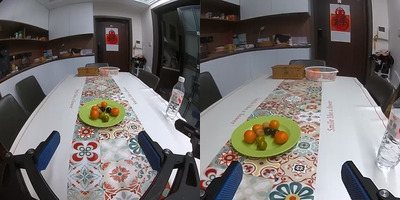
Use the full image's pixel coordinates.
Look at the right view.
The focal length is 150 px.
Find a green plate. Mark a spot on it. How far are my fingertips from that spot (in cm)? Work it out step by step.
Where the fingertips would meet: pixel (293, 161), depth ~ 12.9 cm
Green plate: pixel (285, 144), depth ~ 41.9 cm
Forward = object depth - fingertip depth = 41.9 - 12.9 = 29.0 cm
Right of the fingertips ~ -2.1 cm
Down from the fingertips ~ 3.2 cm
Total distance = sqrt(forward**2 + right**2 + down**2) = sqrt(29.0**2 + (-2.1)**2 + 3.2**2) = 29.3 cm
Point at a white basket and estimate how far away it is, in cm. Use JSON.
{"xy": [321, 74], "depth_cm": 102.0}
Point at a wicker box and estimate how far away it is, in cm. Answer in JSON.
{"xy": [288, 71], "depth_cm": 112.6}
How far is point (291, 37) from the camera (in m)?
2.04
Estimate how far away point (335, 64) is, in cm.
232.9
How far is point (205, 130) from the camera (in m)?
0.52
